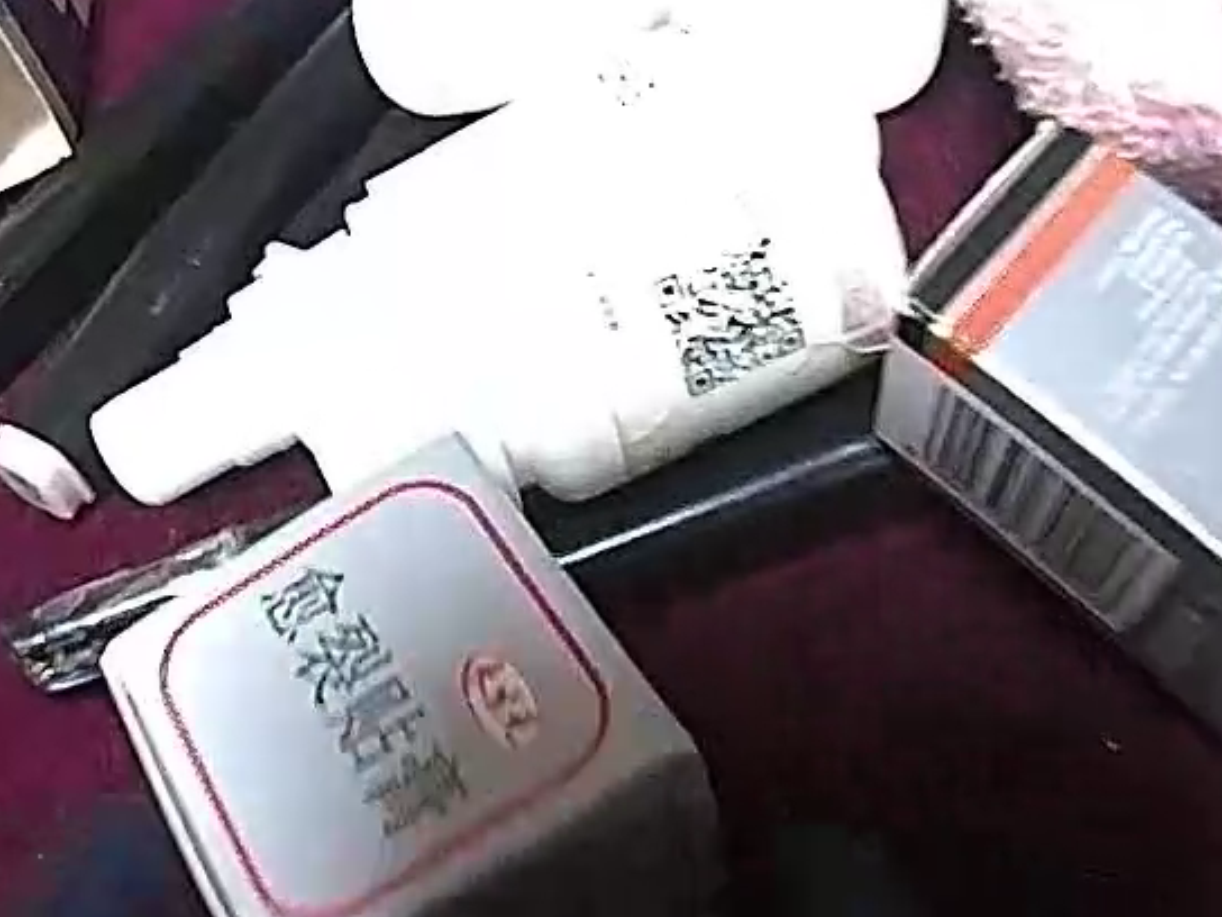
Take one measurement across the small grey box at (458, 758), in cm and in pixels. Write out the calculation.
Actual size: about 3.5 cm
Endpoints: (208, 915), (627, 653)
Size in the image = sqrt((627 - 208)^2 + (915 - 653)^2) = 494 px
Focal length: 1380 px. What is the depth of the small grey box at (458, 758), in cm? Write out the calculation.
Distance from the camera = focal length * actual size / size in the image = 1380 * 3.5 / 494 = 9.8 cm
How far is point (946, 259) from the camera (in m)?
0.113
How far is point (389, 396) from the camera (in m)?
0.126
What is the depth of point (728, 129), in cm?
12.8
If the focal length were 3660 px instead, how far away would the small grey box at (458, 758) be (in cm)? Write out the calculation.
Distance from the camera = focal length * actual size / size in the image = 3660 * 3.5 / 494 = 25.9 cm
